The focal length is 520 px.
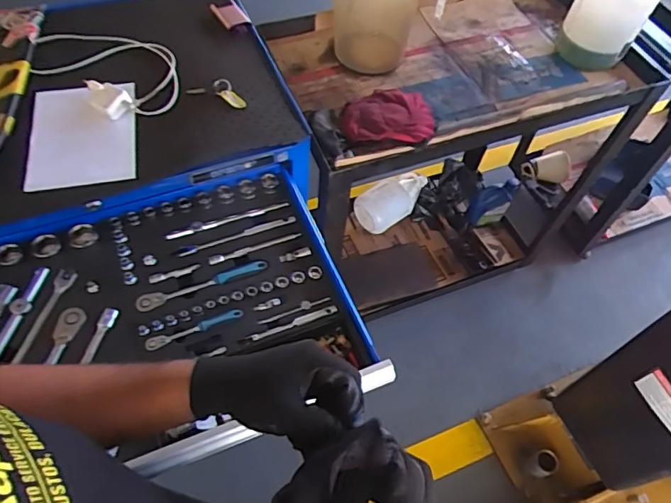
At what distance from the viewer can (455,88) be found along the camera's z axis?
116.1cm

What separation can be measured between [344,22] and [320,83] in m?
0.14

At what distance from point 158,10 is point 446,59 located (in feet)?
2.12

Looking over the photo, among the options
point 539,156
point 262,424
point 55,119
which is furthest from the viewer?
point 539,156

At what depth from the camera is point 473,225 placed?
1.88m

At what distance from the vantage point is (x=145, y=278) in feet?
2.53

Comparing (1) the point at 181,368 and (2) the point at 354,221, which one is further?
(2) the point at 354,221

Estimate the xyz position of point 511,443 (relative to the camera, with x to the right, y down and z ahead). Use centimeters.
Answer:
(52.0, 56.8, 152.0)

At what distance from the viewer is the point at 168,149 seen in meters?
0.80

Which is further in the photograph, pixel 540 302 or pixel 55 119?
pixel 540 302

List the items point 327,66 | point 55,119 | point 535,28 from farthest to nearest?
point 535,28 → point 327,66 → point 55,119

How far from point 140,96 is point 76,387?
0.58 metres

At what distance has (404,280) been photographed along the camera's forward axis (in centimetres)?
174.1

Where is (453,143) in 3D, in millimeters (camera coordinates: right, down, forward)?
(235, -215, 1024)

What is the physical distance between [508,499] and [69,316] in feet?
4.24

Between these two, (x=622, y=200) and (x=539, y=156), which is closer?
(x=622, y=200)

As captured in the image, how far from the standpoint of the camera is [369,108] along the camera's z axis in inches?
41.22

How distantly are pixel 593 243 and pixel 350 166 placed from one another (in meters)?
1.31

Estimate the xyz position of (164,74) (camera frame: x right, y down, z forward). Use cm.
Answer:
(-29.3, -30.4, 88.6)

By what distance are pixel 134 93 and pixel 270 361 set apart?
24.93 inches

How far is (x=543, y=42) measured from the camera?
1.27m

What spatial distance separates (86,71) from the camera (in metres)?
0.92

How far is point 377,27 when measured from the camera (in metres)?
1.11
